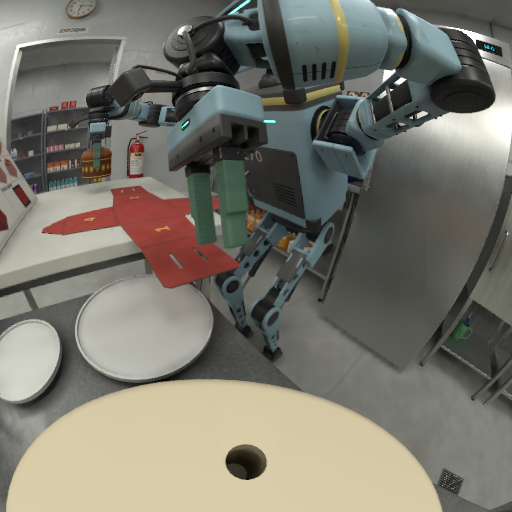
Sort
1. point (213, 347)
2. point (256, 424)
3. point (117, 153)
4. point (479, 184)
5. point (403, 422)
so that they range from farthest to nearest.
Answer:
point (117, 153)
point (403, 422)
point (479, 184)
point (213, 347)
point (256, 424)

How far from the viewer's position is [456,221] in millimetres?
692

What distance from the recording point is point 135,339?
0.209m

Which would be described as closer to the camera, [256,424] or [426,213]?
[256,424]

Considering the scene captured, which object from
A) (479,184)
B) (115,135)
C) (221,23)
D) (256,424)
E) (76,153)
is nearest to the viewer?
(256,424)

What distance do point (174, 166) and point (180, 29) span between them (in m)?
0.150

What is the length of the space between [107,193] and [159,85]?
52.1 cm

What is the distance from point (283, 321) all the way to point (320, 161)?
1086mm

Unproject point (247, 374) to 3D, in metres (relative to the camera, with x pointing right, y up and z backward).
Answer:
(-0.009, -0.129, -0.213)

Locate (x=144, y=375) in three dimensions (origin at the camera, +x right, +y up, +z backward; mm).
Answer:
(-110, -118, -174)

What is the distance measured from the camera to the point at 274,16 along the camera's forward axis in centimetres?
9.4

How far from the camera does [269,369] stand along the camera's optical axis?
0.223 meters

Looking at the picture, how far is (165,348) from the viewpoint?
209 mm

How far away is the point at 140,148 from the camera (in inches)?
63.09

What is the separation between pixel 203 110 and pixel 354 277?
1.238 m

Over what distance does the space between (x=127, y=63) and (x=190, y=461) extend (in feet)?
7.980

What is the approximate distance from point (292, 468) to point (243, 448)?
29 mm

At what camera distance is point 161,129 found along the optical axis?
1.771 meters

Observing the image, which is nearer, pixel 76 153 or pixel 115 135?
pixel 115 135

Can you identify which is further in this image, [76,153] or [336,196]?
[76,153]

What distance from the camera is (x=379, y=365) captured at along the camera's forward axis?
109.2 cm

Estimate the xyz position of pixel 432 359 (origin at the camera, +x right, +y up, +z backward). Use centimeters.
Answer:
(130.1, -76.3, -110.9)

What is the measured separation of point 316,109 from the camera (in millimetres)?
440
